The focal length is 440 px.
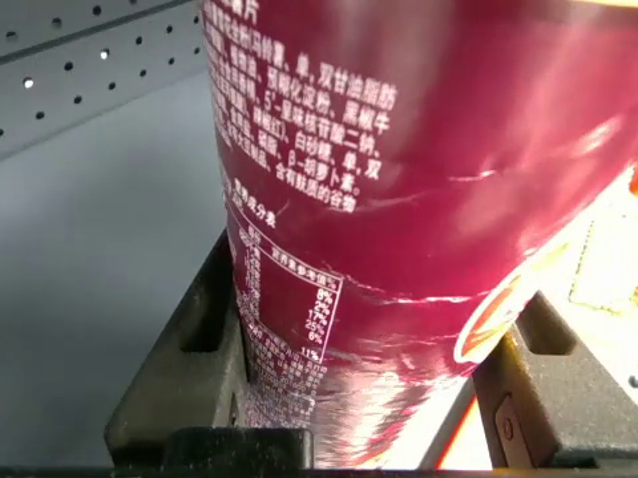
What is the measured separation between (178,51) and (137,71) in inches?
1.22

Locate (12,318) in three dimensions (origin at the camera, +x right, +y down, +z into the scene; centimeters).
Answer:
(-12.3, 3.2, 17.4)

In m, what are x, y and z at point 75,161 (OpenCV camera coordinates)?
(-0.121, -0.039, 0.218)

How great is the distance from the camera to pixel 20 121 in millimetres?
221

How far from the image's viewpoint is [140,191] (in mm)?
220

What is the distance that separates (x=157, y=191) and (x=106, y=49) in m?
0.089

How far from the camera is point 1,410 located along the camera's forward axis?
0.157 metres

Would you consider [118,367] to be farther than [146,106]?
No

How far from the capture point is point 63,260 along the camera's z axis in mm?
192

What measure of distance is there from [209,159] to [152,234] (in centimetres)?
5.6

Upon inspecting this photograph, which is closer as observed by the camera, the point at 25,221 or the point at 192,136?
the point at 25,221

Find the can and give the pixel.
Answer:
(425, 198)

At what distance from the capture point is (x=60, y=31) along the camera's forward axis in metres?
0.221

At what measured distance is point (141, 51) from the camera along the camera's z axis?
255mm

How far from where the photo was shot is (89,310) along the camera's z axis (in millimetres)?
184

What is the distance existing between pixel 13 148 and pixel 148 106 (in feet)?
0.229

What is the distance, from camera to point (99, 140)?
0.228m

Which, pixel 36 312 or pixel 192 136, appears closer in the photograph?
pixel 36 312
